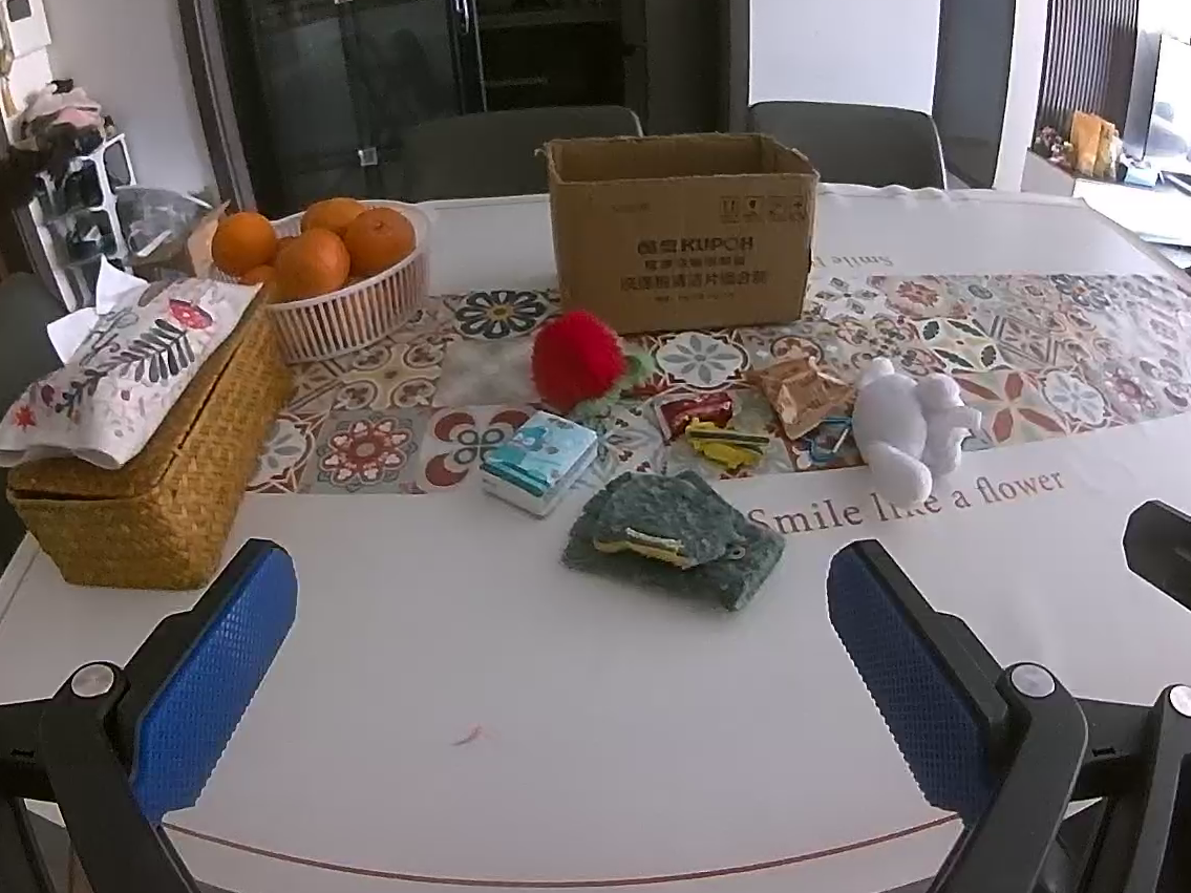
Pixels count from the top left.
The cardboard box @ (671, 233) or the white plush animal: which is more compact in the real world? white plush animal
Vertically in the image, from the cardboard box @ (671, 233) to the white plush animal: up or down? down
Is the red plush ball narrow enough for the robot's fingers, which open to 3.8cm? No
